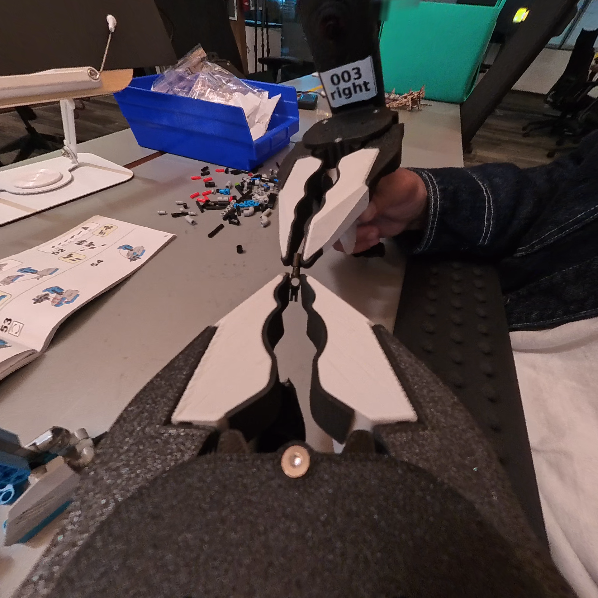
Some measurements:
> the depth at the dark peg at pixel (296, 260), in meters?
Somewhere near 0.149m.
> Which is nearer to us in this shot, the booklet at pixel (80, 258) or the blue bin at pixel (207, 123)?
The booklet is in front.
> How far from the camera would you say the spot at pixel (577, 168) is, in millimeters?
That's 255mm.
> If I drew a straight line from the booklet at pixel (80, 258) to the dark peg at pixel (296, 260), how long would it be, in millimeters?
approx 280mm
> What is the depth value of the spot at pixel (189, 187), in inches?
Maybe 16.6in.
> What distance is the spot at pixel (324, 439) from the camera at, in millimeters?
181mm from the camera.
